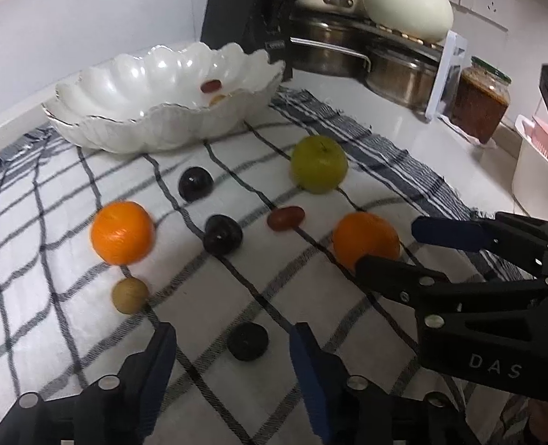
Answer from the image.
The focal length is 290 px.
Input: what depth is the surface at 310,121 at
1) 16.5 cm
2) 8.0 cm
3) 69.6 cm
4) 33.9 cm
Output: 4
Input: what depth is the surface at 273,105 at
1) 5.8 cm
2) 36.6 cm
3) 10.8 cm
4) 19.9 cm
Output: 2
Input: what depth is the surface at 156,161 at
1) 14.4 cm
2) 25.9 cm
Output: 2
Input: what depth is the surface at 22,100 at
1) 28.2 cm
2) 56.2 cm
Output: 1
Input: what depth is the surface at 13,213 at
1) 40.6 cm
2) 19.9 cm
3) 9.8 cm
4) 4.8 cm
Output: 2
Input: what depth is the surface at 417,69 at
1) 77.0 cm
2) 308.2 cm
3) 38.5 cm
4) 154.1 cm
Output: 3
